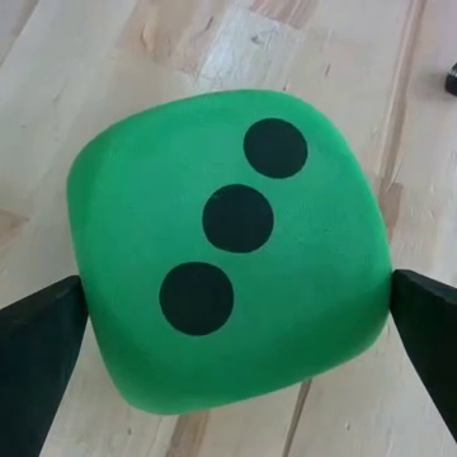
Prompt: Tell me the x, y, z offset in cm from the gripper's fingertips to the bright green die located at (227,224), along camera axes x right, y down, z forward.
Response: -0.6, -1.9, -0.9

